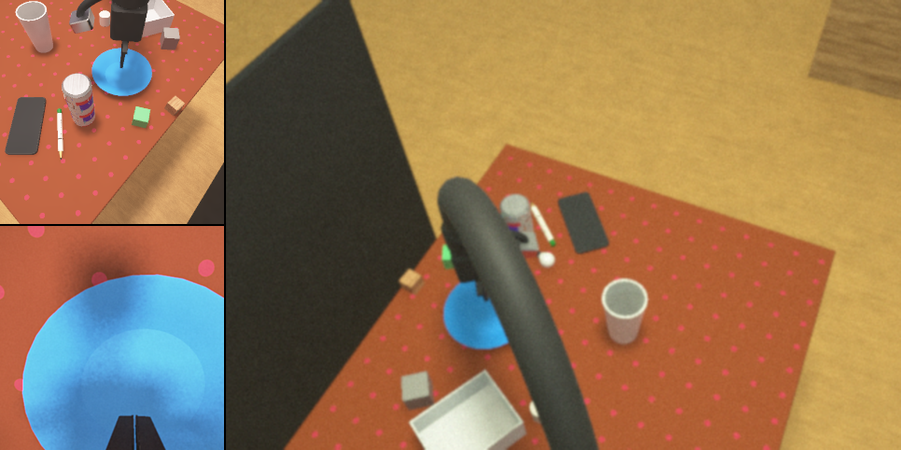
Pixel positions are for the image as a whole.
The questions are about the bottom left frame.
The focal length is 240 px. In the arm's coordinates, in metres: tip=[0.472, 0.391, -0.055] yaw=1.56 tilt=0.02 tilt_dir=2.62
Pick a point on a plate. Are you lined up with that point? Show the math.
Plate: pixel (147, 371)
Going straight down, the gripper lands at: (132, 384)
Offset right in the picture: about 0.010 m
Offset up in the picture: about 0.010 m
Picture right, in the arm's axes = (cos(yaw), sin(yaw)) = (cos(1.56), sin(1.56)) = (0.011, 1.000)
Picture up, in the arm's axes = (-sin(yaw), cos(yaw)) = (-1.000, 0.011)
Move = offset right * picture right + offset up * picture up = 0.010 * (0.011, 1.000) + 0.010 * (-1.000, 0.011) = (-0.010, 0.010) m
New position = tip + move = (0.472, 0.391) + (-0.010, 0.010) = (0.462, 0.401) m
Length of the move = sqrt((-0.010)^2 + 0.010^2) = 0.014 m
Lined up (within 0.02 m)? 0.014 < 0.02, so yes
